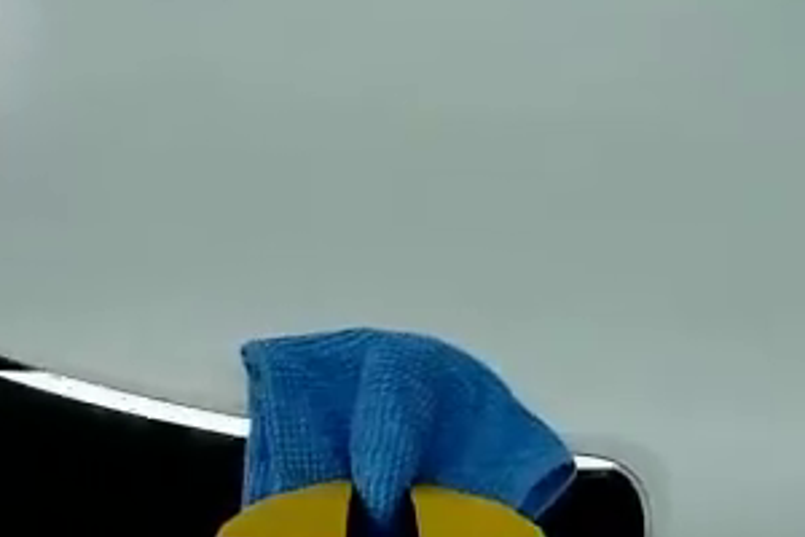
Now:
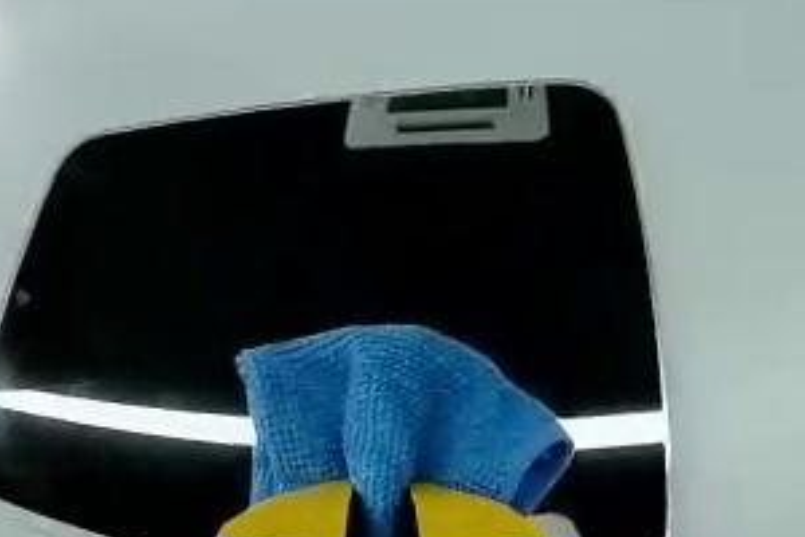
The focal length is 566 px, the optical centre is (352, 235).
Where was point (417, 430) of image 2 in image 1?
moved
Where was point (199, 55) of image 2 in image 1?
[108, 245]
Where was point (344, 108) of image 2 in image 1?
hidden
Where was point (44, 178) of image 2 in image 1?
out of view
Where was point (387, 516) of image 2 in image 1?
on the gripper
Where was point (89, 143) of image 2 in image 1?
out of view
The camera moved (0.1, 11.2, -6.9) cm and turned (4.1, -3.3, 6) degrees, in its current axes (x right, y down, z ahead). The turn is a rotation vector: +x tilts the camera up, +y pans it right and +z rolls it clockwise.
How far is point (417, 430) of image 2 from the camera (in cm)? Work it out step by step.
Same point in image 1: it moved, so can't triangulate
Depth ≈ 11.2 cm
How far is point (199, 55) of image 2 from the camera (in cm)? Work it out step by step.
Same point in image 1: (108, 245)
Lens distortion: too large to triangulate
Depth ≈ 25.7 cm
